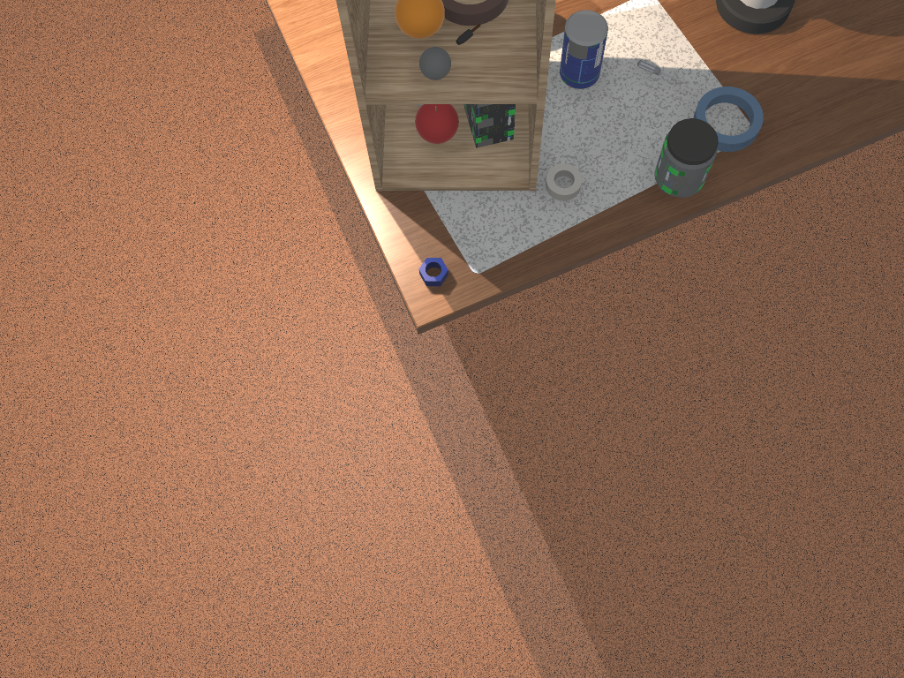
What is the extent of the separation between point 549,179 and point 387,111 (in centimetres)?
28.8

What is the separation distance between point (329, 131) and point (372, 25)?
271 millimetres

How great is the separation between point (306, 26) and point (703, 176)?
2.332ft

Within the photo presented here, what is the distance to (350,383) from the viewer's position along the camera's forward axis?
7.912 ft

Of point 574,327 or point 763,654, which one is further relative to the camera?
point 574,327

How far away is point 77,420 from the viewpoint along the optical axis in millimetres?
2399

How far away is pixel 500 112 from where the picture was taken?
4.935 feet

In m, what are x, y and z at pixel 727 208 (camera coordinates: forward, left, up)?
(2.543, -0.704, 0.332)

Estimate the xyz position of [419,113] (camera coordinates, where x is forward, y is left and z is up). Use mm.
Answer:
(1546, 50, 350)

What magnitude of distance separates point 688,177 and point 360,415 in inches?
44.95

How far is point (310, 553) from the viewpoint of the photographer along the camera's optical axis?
89.55 inches

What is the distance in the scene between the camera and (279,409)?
239.5 centimetres

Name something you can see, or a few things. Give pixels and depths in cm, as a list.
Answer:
- can (583, 48): 152.5 cm

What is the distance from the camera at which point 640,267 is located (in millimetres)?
2495

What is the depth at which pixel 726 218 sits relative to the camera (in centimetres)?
253.4

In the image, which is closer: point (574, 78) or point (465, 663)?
point (574, 78)

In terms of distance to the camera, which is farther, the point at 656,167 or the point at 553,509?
the point at 553,509

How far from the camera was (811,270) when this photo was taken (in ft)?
8.130
